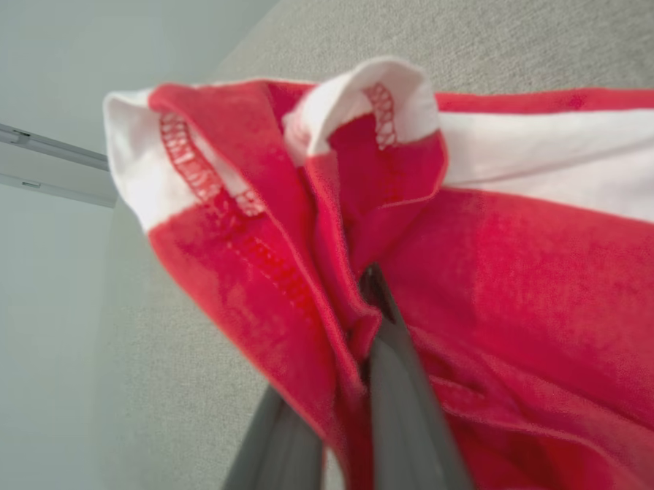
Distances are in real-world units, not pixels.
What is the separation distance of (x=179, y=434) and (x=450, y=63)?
1.073ft

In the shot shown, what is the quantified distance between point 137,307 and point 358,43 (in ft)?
1.251

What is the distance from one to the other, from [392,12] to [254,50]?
163 mm

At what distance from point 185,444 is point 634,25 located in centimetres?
36.0

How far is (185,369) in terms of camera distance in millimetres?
307

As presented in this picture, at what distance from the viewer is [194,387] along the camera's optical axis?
290 mm

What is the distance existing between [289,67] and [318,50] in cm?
2.8

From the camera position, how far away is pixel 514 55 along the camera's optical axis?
0.137m

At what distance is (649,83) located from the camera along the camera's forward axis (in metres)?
0.104

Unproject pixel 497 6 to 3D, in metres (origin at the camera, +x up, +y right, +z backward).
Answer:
(0.101, 0.072, -0.146)

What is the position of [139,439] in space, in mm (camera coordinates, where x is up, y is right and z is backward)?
(-194, -186, -358)

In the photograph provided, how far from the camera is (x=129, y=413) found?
391 mm

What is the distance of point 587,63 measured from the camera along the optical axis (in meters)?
0.118

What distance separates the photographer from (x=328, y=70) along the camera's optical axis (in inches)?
9.01

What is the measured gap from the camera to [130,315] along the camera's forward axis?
448mm

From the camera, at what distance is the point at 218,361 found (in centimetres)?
26.7

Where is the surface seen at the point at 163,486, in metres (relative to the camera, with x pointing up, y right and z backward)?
(-0.205, -0.139, -0.304)
